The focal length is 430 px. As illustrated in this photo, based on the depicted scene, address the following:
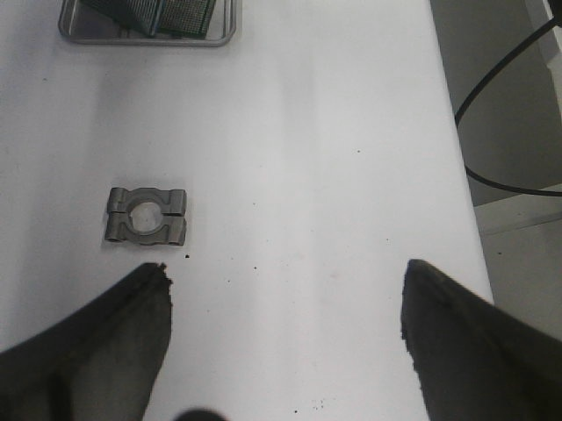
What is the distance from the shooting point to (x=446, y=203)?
1.078 ft

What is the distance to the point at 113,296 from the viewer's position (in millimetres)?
94

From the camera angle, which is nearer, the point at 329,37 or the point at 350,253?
the point at 350,253

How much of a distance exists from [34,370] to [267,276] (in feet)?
0.781

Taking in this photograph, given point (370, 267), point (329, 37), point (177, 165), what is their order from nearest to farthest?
point (370, 267)
point (177, 165)
point (329, 37)

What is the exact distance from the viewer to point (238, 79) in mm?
363

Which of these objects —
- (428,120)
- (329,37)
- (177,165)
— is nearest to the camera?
(177,165)

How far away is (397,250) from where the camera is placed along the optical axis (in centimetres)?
31.3

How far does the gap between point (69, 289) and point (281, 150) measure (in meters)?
0.179

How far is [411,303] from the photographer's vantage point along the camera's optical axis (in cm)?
11.4

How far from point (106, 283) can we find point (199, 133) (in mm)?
130

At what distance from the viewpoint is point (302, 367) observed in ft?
0.919

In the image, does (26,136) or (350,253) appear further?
(26,136)

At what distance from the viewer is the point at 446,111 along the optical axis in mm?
360

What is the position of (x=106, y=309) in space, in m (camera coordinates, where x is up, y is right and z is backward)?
(-0.024, -0.036, -0.088)

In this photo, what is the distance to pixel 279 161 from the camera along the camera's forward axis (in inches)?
13.21

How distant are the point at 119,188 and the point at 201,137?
0.240ft

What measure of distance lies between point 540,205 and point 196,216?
0.627 metres

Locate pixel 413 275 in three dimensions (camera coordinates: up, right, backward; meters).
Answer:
(-0.022, 0.034, -0.112)

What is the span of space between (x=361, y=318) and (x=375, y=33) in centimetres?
24.9

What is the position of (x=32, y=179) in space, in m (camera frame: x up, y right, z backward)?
(0.009, -0.183, -0.319)

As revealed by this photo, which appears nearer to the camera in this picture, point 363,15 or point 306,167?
point 306,167

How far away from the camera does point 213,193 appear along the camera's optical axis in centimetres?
32.2
